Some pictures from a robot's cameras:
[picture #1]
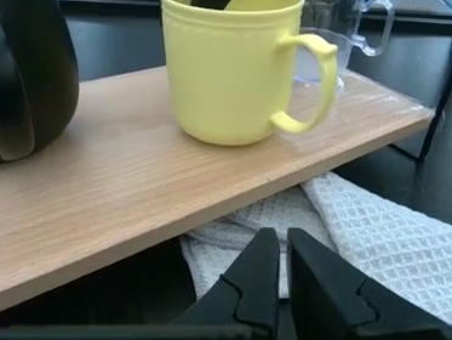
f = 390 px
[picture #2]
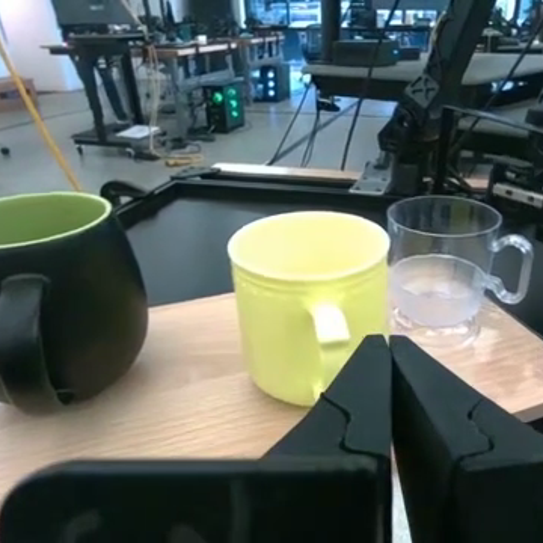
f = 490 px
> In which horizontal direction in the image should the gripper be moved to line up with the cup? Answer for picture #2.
left
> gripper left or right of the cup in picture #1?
left
